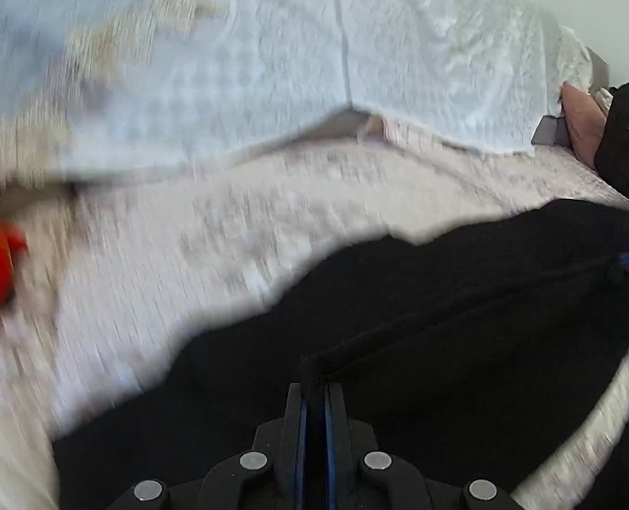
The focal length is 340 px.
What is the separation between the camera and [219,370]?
0.21 m

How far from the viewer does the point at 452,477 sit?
5.90 inches

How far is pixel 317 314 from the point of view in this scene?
253 millimetres

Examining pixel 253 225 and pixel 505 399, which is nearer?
pixel 505 399

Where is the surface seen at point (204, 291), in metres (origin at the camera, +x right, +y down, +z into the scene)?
(-0.092, 0.029, 0.275)

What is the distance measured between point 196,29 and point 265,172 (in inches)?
10.28

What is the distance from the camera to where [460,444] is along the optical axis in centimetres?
16.5

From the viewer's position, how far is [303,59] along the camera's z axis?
19.85 inches

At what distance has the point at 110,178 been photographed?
0.45 meters

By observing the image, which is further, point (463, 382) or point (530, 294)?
point (530, 294)

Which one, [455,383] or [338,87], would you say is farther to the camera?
[338,87]

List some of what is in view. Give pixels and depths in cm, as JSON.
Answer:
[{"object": "quilted bed", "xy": [140, 278], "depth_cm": 29.1}, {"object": "bedspread", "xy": [107, 344], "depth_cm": 22.8}]

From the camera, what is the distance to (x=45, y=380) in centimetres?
20.5

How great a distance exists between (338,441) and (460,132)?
0.78 metres

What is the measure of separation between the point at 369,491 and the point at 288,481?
0.02 meters

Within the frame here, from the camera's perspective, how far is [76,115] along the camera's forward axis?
379 millimetres

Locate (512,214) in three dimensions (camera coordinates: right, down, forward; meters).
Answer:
(0.274, -0.065, 0.419)

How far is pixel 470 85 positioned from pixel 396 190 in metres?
0.51
